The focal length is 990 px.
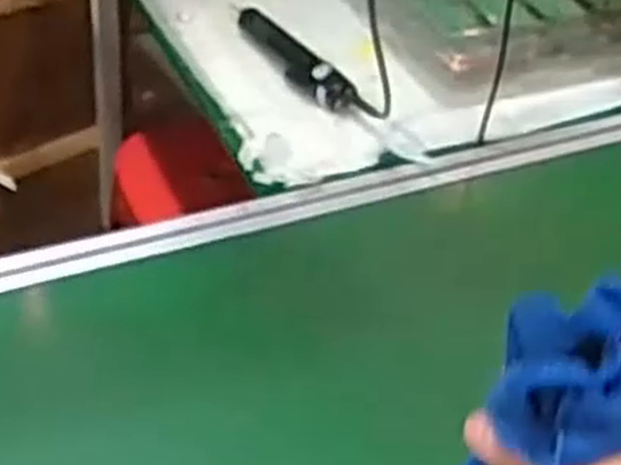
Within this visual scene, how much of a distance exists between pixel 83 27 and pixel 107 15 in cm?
4.9

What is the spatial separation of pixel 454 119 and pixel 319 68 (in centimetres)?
15.8

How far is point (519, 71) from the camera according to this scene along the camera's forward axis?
116.1 cm

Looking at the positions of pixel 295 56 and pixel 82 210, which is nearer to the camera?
pixel 295 56

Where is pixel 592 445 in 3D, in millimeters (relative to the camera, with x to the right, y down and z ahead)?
(102, 78, 369)

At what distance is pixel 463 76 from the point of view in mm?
1144

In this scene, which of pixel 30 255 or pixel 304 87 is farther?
pixel 304 87

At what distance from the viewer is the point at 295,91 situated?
43.88 inches

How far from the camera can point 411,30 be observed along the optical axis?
119.1cm

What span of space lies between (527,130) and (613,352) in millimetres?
802

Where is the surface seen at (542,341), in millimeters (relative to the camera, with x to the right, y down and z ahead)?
(86, 41, 374)

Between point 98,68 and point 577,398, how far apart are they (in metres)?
1.47

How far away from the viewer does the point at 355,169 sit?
104.8cm

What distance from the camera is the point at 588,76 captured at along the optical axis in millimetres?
1185

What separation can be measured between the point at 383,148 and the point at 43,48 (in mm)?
839

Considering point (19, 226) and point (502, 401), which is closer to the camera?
point (502, 401)

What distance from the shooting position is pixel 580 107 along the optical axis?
3.851 ft

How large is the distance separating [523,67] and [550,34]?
0.201 feet

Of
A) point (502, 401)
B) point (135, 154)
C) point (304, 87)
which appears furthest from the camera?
point (135, 154)

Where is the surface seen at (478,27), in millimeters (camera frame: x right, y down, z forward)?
(190, -234, 1165)

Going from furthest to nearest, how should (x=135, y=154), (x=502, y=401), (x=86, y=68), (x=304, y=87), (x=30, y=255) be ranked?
(x=86, y=68) > (x=135, y=154) > (x=304, y=87) > (x=30, y=255) > (x=502, y=401)

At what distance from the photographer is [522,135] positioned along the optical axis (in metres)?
1.14

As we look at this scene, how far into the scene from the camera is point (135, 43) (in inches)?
72.01
